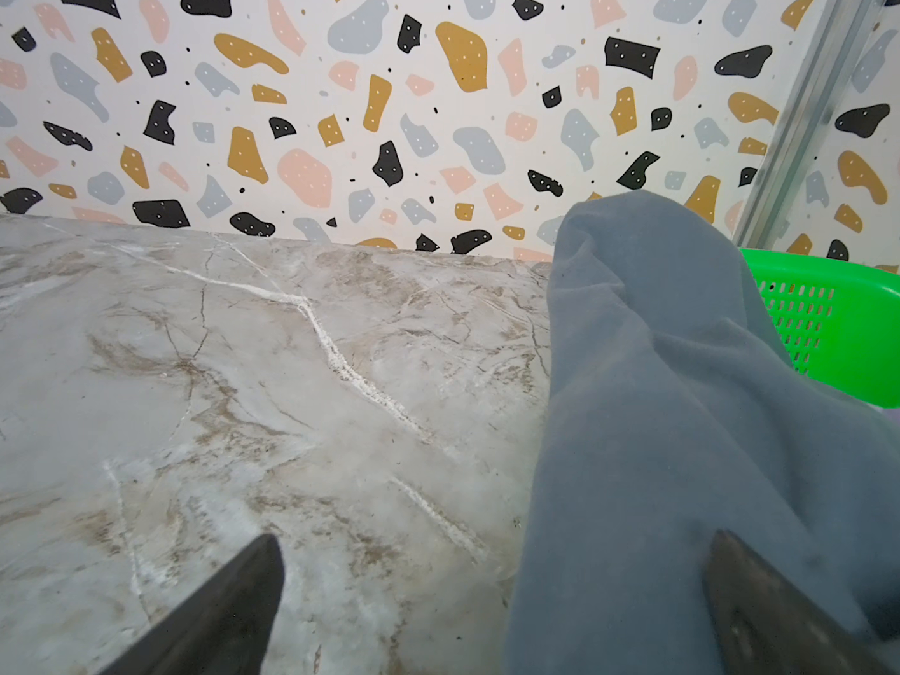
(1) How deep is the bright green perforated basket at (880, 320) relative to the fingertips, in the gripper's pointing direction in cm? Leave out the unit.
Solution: 19.2
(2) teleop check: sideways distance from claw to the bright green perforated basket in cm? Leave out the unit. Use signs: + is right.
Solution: +26.5
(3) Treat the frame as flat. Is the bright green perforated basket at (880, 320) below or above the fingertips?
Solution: above
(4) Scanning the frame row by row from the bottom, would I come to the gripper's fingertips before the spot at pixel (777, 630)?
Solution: no
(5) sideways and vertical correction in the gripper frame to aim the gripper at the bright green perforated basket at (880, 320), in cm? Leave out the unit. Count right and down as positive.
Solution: +26.5, +4.9
